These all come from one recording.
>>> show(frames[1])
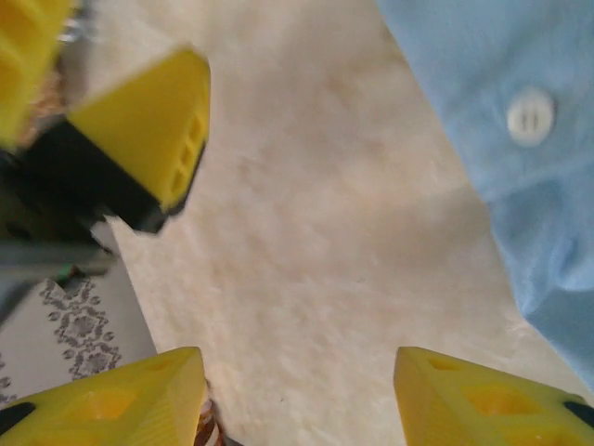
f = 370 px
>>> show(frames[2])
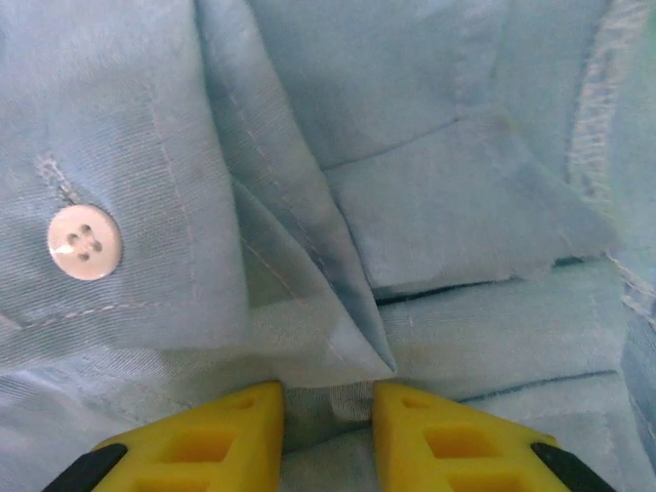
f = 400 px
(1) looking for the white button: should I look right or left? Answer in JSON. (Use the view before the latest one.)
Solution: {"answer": "right"}
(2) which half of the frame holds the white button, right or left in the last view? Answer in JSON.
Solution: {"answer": "left"}
